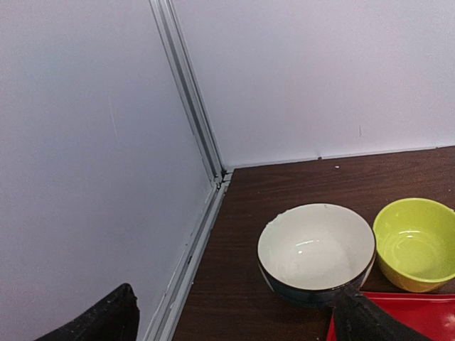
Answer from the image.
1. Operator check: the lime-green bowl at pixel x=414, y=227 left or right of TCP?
right
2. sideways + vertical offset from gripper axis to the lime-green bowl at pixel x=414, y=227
22 cm to the right, 6 cm down
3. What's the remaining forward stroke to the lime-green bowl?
12 cm
